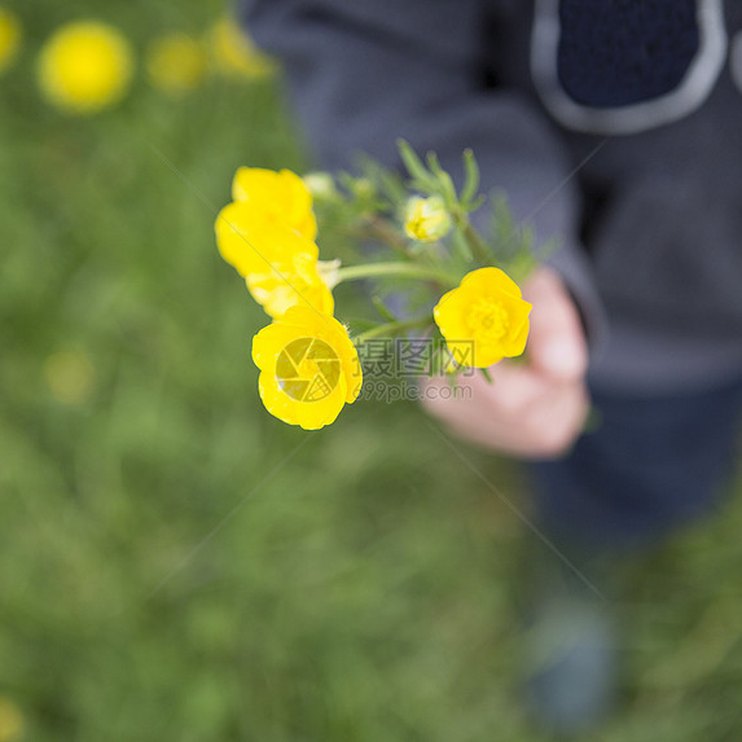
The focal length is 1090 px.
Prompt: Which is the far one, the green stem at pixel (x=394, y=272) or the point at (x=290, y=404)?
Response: The green stem at pixel (x=394, y=272).

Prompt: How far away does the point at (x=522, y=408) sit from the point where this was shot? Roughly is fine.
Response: 19 inches.

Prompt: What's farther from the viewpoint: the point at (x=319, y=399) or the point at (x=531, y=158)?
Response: The point at (x=531, y=158).

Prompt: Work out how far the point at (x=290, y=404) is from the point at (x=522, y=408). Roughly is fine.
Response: 8 inches.

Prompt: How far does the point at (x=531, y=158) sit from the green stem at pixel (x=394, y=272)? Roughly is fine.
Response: 8 inches.

